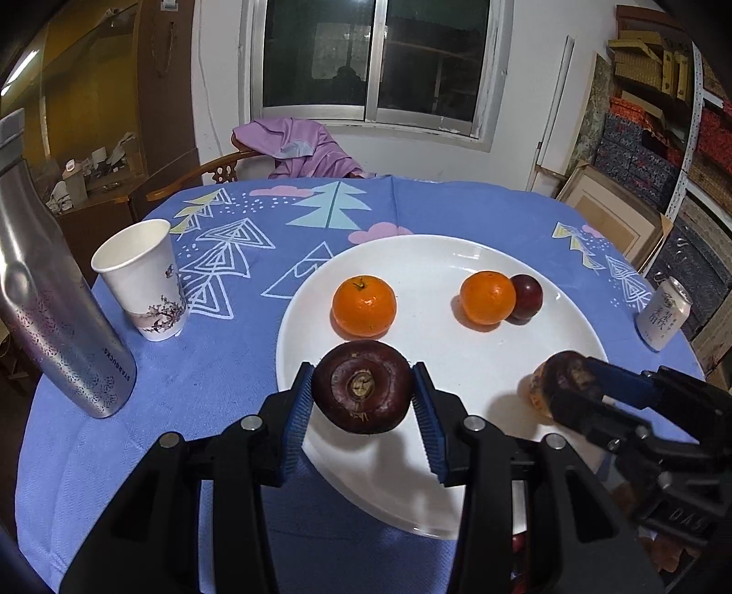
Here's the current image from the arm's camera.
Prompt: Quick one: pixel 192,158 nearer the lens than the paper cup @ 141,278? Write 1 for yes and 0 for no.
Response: 0

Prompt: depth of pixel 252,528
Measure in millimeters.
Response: 41 millimeters.

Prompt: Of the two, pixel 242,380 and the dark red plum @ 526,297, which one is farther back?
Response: The dark red plum @ 526,297.

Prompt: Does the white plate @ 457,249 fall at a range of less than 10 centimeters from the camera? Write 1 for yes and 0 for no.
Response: 0

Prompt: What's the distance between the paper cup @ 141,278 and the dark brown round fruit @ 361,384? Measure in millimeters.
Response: 167 millimeters.

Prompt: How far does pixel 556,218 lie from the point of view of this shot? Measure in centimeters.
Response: 43.9 centimeters.

